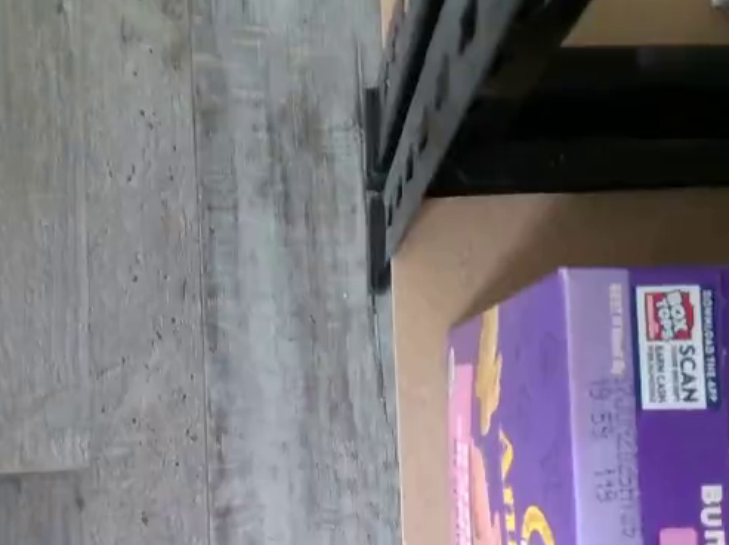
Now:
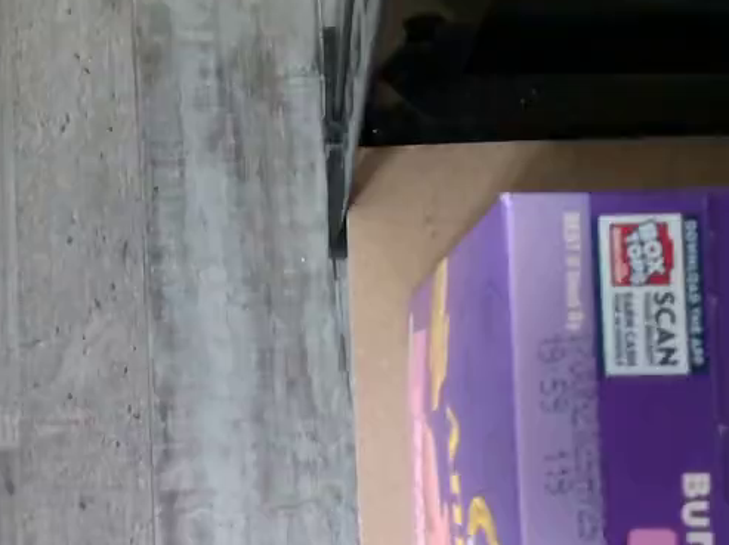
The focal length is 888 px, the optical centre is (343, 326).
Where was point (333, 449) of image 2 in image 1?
[372, 468]
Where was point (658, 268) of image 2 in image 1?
[682, 326]
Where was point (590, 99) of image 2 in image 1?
[611, 163]
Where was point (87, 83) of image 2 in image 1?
[151, 137]
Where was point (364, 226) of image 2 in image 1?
[407, 268]
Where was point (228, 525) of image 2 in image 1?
[277, 538]
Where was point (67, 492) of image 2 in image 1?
[131, 507]
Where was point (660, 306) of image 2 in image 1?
[684, 356]
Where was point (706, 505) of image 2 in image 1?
[719, 510]
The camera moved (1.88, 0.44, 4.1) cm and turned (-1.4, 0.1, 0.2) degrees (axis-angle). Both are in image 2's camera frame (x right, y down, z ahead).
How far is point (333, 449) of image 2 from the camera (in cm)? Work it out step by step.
Match in image 1: (372, 468)
Lens distortion: small
With the camera's turn undone = (372, 468) rotated by (1.4, -0.1, -0.2) degrees = (371, 446)
Shift in x = 371 − 333 = 38 px
Pixels from centre = 371 − 343 = 28 px
Depth = (focal length × move right − pixels from centre × move ahead) / shift = (888 × 1.88 − 28 × 4.1) / 38 = (1669.44 − 114.8) / 38 = 1554.64 / 38 = 40.9 cm
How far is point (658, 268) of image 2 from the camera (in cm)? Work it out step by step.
Match in image 1: (682, 326)
Lens distortion: small
With the camera's turn undone = (682, 326) rotated by (1.4, -0.1, -0.2) degrees = (680, 303)
Shift in y = 303 − 268 = 35 px
Pixels from centre = 303 − 326 = -23 px
Depth = (focal length × move down − pixels from centre × move ahead) / shift = (888 × 0.44 − (-23) × 4.1) / 35 = (390.72 − (-94.3)) / 35 = 485.02 / 35 = 13.9 cm
